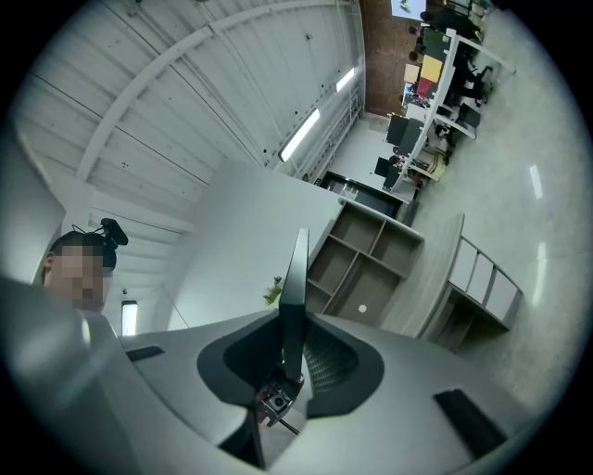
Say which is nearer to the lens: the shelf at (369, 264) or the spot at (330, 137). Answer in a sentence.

Of the shelf at (369, 264) and the spot at (330, 137), the one in front from the camera's view is the shelf at (369, 264).

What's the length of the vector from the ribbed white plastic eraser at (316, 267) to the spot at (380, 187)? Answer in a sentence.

This image doesn't seem to have a ribbed white plastic eraser in it.

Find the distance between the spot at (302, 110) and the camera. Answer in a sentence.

Seen from the camera, the spot at (302, 110) lies at a depth of 2.14 meters.

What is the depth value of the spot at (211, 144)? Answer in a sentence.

Relative to the camera, the spot at (211, 144) sits at a depth of 1.29 meters.

